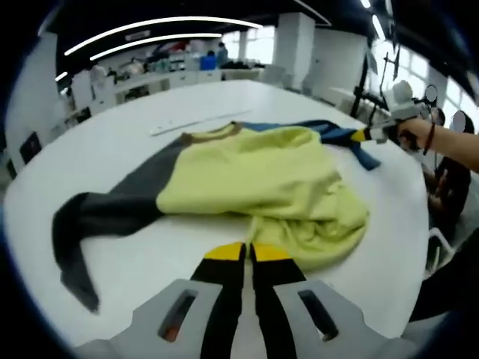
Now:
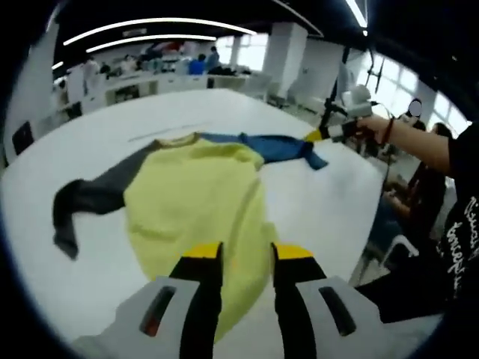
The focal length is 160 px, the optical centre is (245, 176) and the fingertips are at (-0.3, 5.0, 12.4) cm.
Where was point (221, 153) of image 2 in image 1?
[278, 143]
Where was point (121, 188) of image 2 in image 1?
[153, 195]
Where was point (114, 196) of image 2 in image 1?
[143, 207]
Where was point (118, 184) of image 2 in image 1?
[147, 190]
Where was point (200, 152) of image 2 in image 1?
[249, 143]
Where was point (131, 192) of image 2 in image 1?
[167, 197]
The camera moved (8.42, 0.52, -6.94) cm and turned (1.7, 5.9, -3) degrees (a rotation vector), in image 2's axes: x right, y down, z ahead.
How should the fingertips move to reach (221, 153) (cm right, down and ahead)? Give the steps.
Same point in image 1: (278, 143)
Lens distortion: small
Corrected for the turn = (278, 143) rotated by (-1.7, -5.9, 3) degrees = (263, 150)
Shift in x = 263 − 221 = 42 px
Pixels from centre = 263 − 245 = 18 px
Depth = (focal length × move right − pixels from centre × move ahead) / shift = (160 × 8.42 − 18 × (-6.94)) / 42 = (1347.2 − (-124.92)) / 42 = 1472.12 / 42 = 35.1 cm
Right of the camera = (x − centre x) × depth / focal length = (221 − 245) × 35.1 / 160 = -5.3 cm
Down from the camera = (y − centre y) × depth / focal length = (153 − 176) × 35.1 / 160 = -5.0 cm
Offset = (right, down, depth) − fingertips = (-5.3, -5.0, 35.1) − (-0.3, 5.0, 12.4) = (-5.0, -10.0, 22.7) cm
If I closed now, would that point be between the fingertips? no
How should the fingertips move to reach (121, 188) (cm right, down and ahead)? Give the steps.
Same point in image 1: (153, 195)
Lens distortion: too large to triangulate
Depth by eye ≈ 22.5 cm
Right of the camera ≈ -22.6 cm
Down from the camera ≈ 2.3 cm
Offset = (right, down, depth) − fingertips = (-22.6, 2.3, 22.5) − (-0.3, 5.0, 12.4) = (-22.3, -2.7, 10.1) cm
If I closed now, would that point be between the fingertips? no
